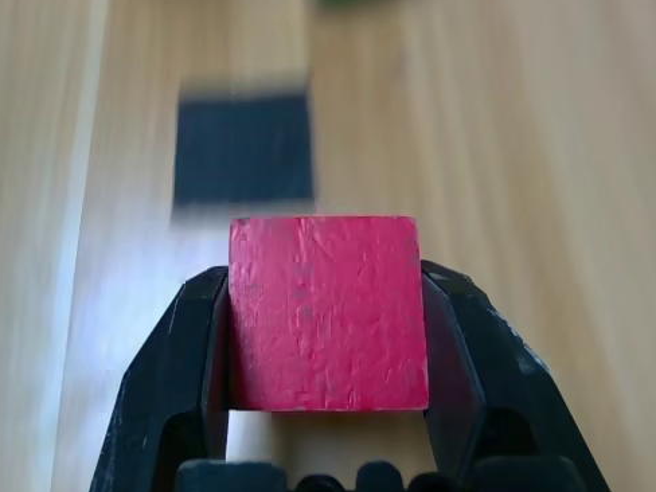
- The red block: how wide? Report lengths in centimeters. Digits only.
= 4
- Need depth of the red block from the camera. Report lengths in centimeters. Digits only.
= 11
